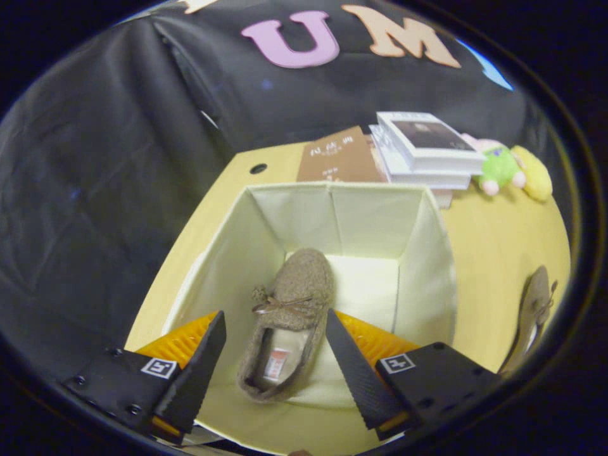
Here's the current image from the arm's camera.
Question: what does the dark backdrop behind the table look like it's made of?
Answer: black fabric or plastic sheeting

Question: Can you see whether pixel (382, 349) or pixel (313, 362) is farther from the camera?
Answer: Pixel (313, 362)

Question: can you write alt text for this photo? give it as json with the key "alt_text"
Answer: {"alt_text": "wrist camera view of a brown moccasin-style shoe inside a pale open bin on a yellow table, with black and orange gripper fingers on either side"}

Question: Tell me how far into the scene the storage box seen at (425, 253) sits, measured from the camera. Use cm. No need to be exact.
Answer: Roughly 18 centimetres

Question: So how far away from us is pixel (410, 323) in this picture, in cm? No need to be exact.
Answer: Roughly 18 centimetres

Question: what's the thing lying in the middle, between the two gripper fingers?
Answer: it's a brown slip-on shoe with a little bow on it.

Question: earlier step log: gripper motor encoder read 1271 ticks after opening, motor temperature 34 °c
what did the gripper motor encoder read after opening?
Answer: it read 1271 ticks.

